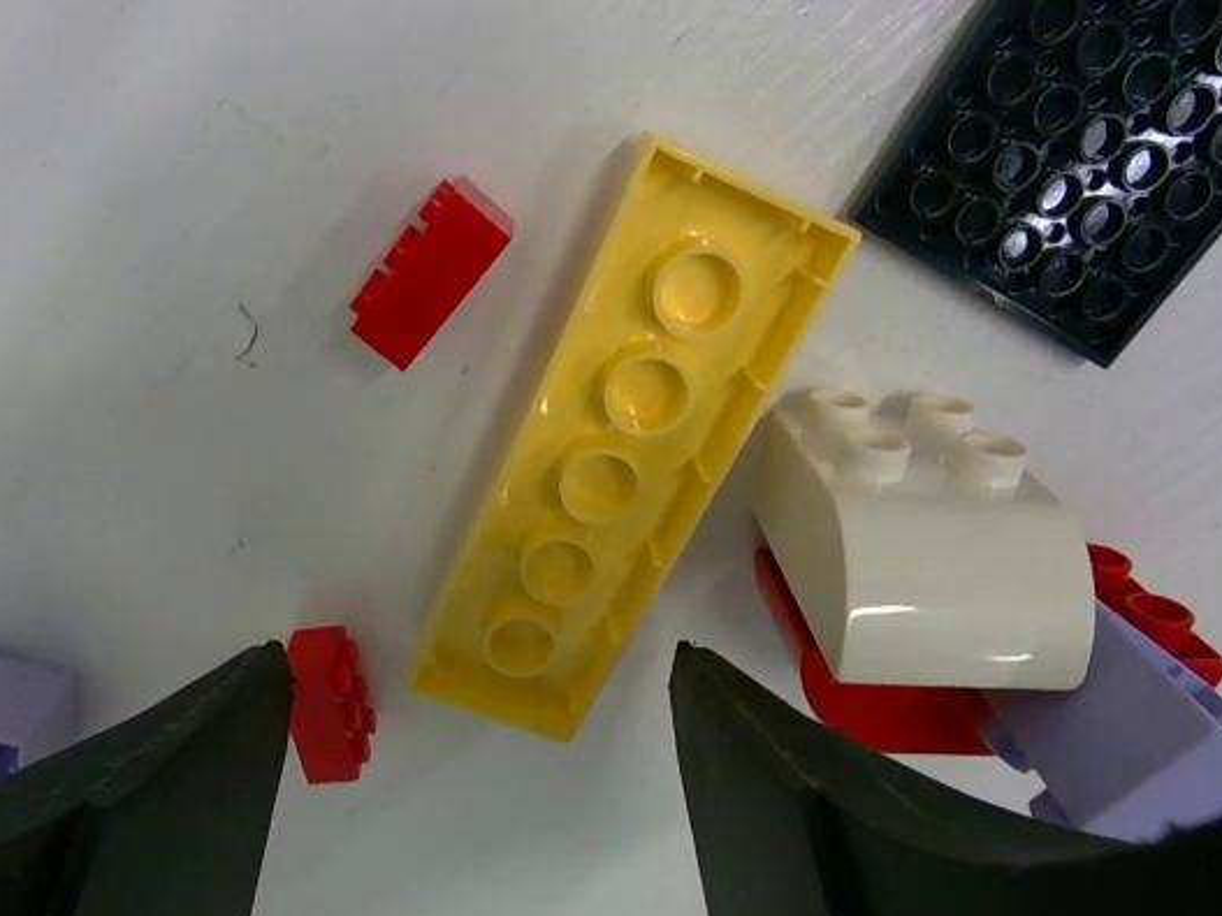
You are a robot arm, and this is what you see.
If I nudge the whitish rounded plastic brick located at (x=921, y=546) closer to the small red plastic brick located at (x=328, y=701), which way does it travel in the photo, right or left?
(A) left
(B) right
(A)
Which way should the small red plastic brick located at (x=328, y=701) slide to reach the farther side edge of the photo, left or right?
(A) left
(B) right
(B)
